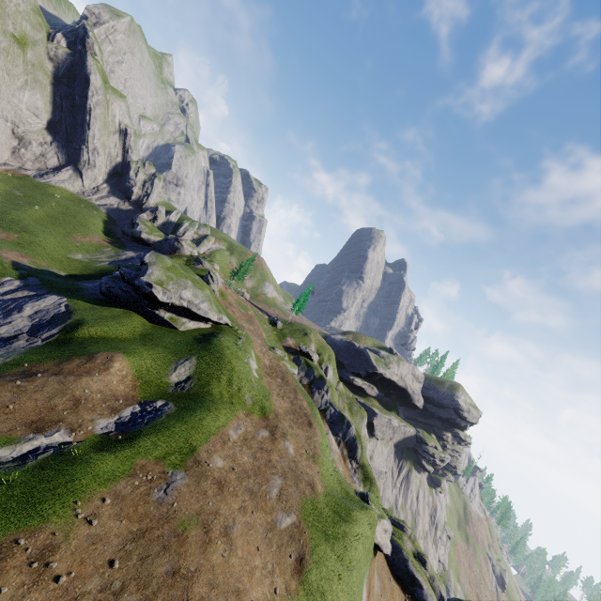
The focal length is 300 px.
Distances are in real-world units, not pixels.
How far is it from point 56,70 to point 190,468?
94062mm

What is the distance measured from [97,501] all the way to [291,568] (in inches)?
465

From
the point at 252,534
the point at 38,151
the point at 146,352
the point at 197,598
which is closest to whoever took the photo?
the point at 197,598

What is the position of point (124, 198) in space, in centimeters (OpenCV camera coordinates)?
(-4226, -2445, 7212)

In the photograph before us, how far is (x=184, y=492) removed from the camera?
17.9 metres

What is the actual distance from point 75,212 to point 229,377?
176 ft

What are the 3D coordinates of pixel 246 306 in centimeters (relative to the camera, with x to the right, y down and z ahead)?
(-1046, 118, 5822)

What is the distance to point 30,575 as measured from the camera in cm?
1162

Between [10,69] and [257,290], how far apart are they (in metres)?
66.3

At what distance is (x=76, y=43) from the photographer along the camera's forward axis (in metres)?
71.8

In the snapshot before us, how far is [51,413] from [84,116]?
7538 centimetres

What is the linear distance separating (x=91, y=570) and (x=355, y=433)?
117 ft

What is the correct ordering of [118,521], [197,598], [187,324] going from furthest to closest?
[187,324]
[118,521]
[197,598]

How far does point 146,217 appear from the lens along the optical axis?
221 feet

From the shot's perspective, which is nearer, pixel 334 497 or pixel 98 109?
pixel 334 497

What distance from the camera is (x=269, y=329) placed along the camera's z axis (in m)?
57.7

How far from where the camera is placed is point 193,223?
235 ft

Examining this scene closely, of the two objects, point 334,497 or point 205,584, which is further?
point 334,497

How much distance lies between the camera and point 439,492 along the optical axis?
7744 centimetres

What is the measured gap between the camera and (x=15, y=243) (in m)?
43.3

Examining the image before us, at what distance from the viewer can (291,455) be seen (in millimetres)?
26922

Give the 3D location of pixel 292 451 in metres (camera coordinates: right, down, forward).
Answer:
(-0.74, 13.89, 27.70)

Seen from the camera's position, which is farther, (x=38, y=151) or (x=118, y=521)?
(x=38, y=151)
